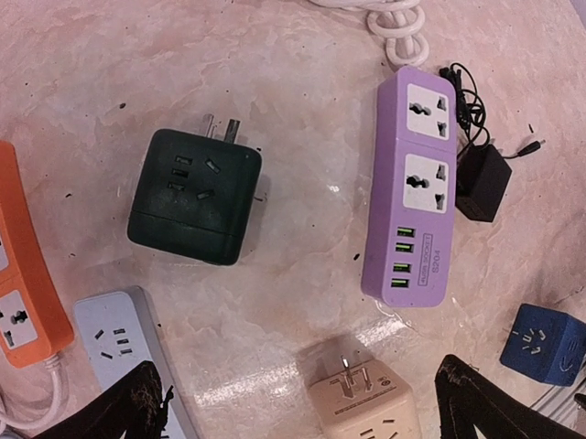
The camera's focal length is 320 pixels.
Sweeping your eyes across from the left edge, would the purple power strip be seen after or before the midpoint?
after
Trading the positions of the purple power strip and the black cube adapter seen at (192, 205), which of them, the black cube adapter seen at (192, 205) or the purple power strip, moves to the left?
the purple power strip
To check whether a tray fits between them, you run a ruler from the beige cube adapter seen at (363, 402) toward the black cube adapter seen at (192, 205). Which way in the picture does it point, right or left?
left
